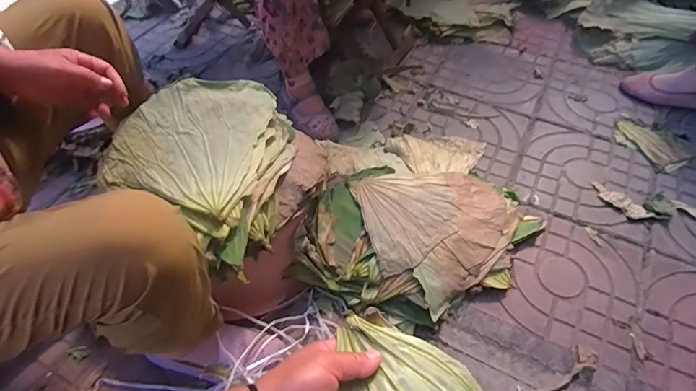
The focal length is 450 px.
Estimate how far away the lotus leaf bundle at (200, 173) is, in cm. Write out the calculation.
Opposite edges: (120, 122), (273, 234)
Physical size ≈ 34.0 cm
Size in the image = sqrt((273 - 120)^2 + (234 - 122)^2) = 190 px
Depth = focal length * physical size / size in the image = 450 * 34.0 / 190 = 80.5 cm
